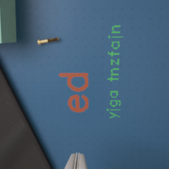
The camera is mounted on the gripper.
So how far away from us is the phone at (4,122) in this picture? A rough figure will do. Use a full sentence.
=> Seen from the camera, the phone at (4,122) lies at a depth of 18 cm.
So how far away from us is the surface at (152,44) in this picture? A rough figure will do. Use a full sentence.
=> Seen from the camera, the surface at (152,44) lies at a depth of 16 cm.
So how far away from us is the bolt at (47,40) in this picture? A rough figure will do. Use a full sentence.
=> Seen from the camera, the bolt at (47,40) lies at a depth of 16 cm.
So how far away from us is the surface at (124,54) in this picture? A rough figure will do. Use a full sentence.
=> Seen from the camera, the surface at (124,54) lies at a depth of 16 cm.
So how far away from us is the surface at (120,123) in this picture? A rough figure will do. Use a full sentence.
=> Seen from the camera, the surface at (120,123) lies at a depth of 18 cm.
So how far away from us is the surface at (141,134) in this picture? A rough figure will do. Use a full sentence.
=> Seen from the camera, the surface at (141,134) lies at a depth of 18 cm.
